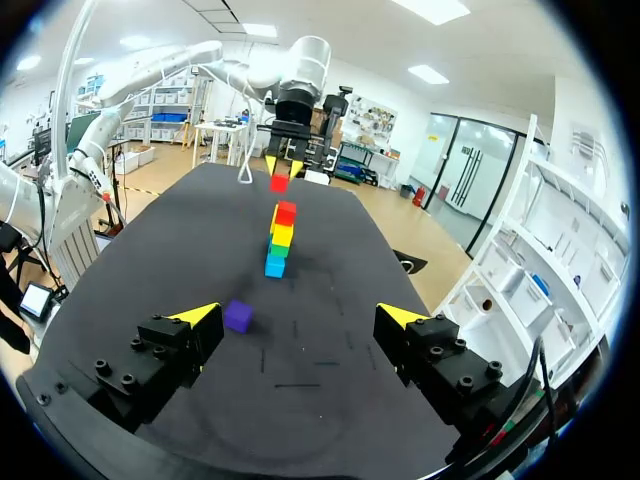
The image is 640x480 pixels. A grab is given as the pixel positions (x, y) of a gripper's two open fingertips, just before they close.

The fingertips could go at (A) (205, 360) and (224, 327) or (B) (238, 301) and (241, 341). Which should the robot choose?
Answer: B

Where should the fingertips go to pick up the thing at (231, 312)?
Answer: [[222, 312], [257, 328]]

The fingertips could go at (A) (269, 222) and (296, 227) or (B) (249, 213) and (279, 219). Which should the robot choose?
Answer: A

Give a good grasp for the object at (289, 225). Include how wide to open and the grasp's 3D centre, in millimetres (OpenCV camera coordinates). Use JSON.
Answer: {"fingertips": [[267, 223], [298, 229]], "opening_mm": 52, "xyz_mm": [-40, -12, 356]}

